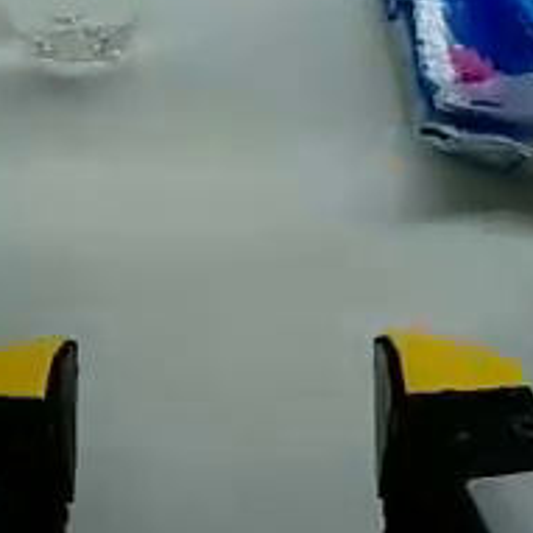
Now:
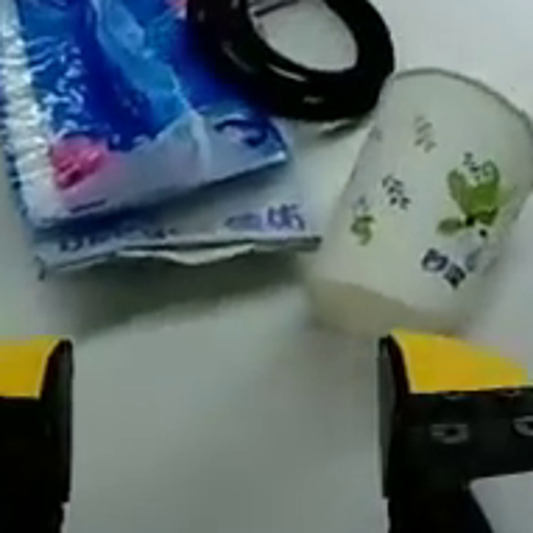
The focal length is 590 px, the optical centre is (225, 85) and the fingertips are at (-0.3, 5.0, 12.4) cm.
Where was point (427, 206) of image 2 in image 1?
out of view
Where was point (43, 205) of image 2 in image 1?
[445, 90]
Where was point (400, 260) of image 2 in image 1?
out of view
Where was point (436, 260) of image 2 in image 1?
out of view
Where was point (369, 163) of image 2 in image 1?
out of view
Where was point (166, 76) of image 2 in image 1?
out of view
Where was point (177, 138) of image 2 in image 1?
out of view
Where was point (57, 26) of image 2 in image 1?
out of view
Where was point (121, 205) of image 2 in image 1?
[505, 115]
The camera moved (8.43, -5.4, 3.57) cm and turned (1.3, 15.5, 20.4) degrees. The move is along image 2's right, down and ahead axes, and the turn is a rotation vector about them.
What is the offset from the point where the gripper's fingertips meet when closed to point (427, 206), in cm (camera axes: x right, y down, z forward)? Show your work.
Same point in image 1: out of view, so can't triangulate
Depth by eye ≈ 16.3 cm
Right of the camera ≈ 5.9 cm
Down from the camera ≈ 3.6 cm
Offset = (right, down, depth) − fingertips = (5.9, 3.6, 16.3) − (-0.3, 5.0, 12.4) = (6.2, -1.4, 3.9) cm
If I closed now, would that point be between the fingertips? no
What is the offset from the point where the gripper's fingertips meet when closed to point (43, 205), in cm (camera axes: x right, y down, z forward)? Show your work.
Same point in image 1: (445, 90)
Lens distortion: too large to triangulate
Depth by eye ≈ 19.5 cm
Right of the camera ≈ -6.3 cm
Down from the camera ≈ 4.2 cm
Offset = (right, down, depth) − fingertips = (-6.3, 4.2, 19.5) − (-0.3, 5.0, 12.4) = (-6.0, -0.8, 7.1) cm
If I closed now, would that point be between the fingertips? no
